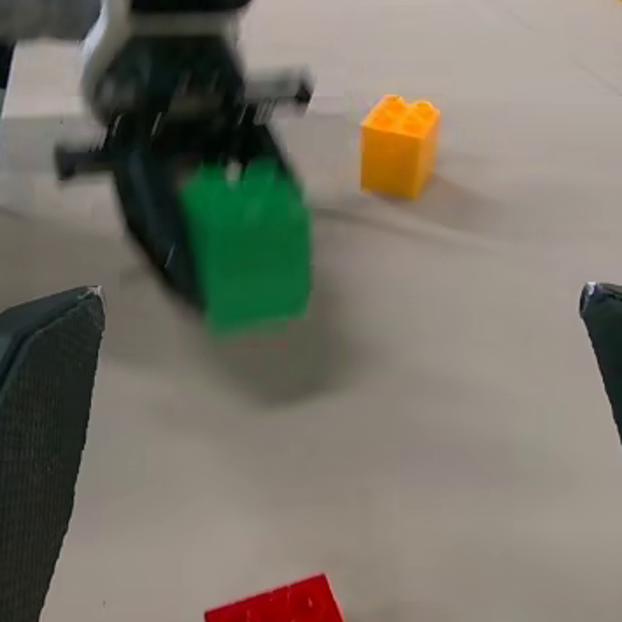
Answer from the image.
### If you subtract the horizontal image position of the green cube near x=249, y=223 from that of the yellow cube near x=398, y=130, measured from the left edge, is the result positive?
yes

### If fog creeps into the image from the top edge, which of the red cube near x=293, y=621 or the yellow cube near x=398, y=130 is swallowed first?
the yellow cube

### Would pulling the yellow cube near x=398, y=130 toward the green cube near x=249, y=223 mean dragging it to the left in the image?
yes

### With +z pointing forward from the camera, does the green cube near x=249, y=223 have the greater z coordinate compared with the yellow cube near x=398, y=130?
no

